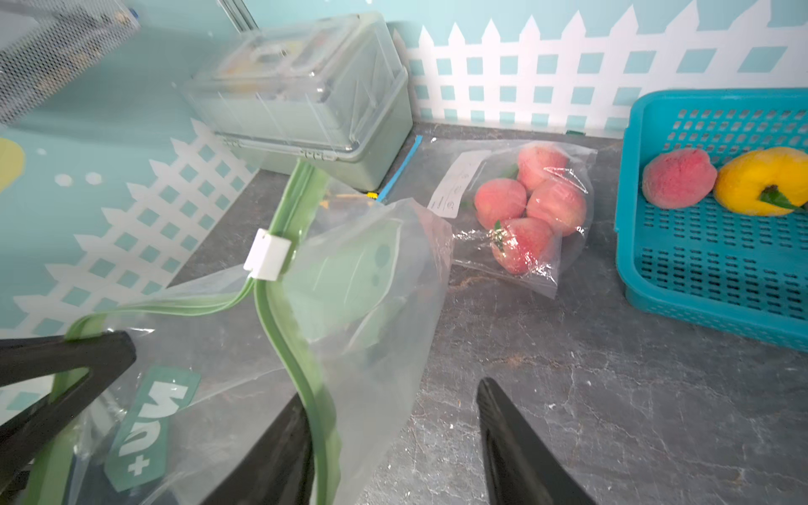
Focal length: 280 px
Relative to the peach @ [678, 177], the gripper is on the left.
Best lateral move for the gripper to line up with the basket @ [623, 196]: right.
